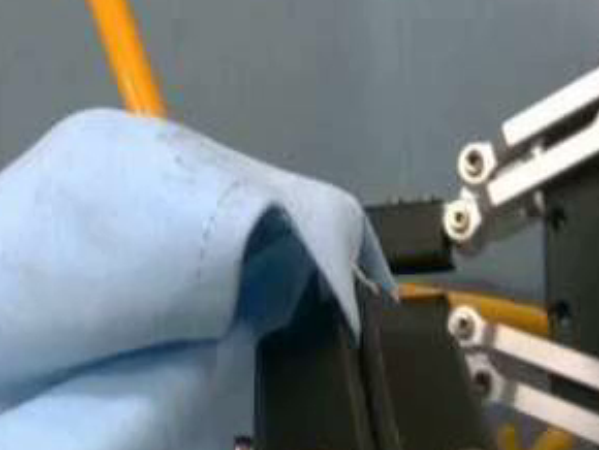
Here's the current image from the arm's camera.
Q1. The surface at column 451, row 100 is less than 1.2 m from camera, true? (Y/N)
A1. Y

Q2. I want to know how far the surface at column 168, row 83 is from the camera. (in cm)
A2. approximately 56.4 cm

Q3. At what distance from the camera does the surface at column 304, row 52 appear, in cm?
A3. approximately 64.7 cm

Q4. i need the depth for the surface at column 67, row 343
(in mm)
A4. approximately 131 mm

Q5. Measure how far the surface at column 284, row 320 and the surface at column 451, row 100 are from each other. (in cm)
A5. approximately 56.8 cm

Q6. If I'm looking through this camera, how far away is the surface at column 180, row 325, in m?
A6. approximately 0.130 m

